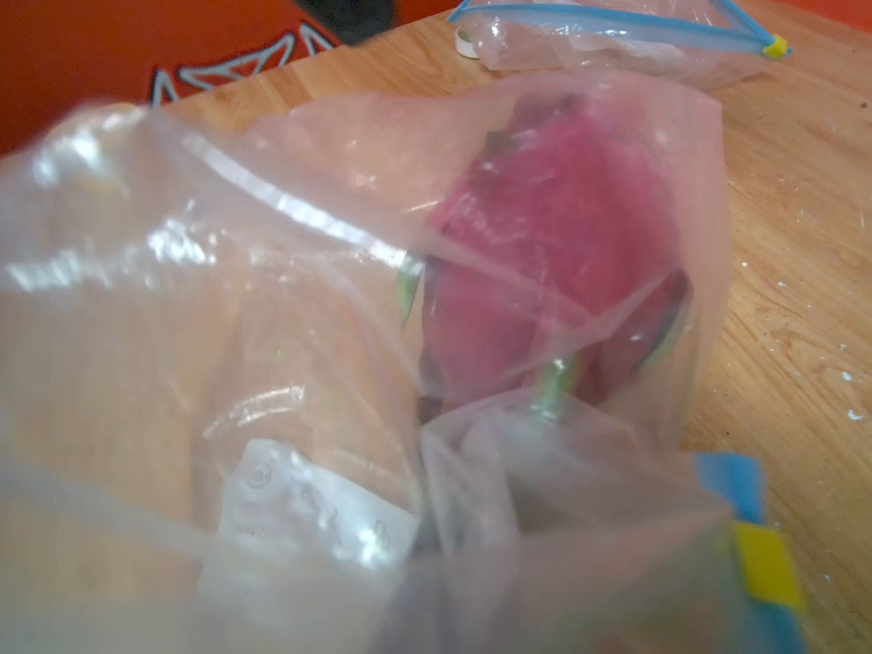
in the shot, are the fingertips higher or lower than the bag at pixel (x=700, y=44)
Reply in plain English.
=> In the shot, the fingertips appear lower than the bag at pixel (x=700, y=44).
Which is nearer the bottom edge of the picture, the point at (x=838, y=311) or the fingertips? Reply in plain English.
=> The fingertips are closer to the bottom edge than the point at (x=838, y=311).
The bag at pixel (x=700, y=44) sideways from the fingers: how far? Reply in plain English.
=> Something like 6.3 inches to the right.
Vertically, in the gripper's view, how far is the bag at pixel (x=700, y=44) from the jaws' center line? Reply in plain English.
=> 5.2 inches up relative to the gripper axis.
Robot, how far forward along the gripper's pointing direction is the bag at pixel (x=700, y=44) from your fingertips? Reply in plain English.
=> Around 9.3 inches forward.
